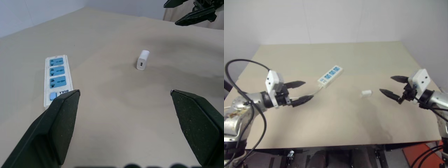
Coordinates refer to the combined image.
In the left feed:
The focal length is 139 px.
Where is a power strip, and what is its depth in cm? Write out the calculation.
Pixel: (58, 79)
Opposite edges: (44, 82), (72, 82)
Size in pixels = 72 - 44 = 28 px
Physical size ≈ 5.6 cm
Depth = focal length * physical size / size in pixels = 139 * 5.6 / 28 = 27.8 cm
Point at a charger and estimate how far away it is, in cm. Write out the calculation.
Pixel: (142, 60)
Opposite edges: (139, 70), (145, 50)
Size in pixels = sqrt((145 - 139)^2 + (70 - 50)^2) = 21 px
Physical size ≈ 5.4 cm
Depth = focal length * physical size / size in pixels = 139 * 5.4 / 21 = 35.7 cm
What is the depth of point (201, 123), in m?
0.068
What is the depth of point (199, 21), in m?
0.276
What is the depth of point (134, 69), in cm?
36.5
